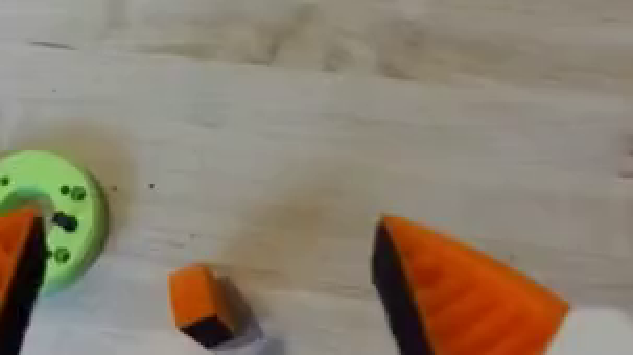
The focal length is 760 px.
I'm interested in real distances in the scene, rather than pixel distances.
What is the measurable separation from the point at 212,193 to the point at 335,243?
0.080 m

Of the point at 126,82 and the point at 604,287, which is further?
the point at 126,82

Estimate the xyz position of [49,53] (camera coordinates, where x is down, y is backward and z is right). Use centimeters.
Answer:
(-8.4, -49.5, -17.8)

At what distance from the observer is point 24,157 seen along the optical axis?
0.448 m

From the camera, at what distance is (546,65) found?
480mm

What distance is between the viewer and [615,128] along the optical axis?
46.5 cm

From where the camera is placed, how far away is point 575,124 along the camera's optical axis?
1.532 feet

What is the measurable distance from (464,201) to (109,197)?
209 millimetres

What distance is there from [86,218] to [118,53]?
121 millimetres

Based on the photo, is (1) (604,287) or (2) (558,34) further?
(2) (558,34)

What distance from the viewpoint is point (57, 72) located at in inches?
19.27

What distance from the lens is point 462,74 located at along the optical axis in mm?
480

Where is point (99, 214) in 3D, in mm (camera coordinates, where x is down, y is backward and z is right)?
(22, -444, -129)

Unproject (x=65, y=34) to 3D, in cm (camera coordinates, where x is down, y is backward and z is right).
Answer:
(-9.7, -49.9, -16.7)

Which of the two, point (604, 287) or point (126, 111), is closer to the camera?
point (604, 287)

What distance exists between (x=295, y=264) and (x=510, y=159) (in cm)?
13.6

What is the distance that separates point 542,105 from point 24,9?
1.108 feet

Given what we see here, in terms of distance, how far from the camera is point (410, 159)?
18.22 inches

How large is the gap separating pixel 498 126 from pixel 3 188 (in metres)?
0.296

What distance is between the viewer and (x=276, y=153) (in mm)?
466

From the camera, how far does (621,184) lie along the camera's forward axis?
1.490ft
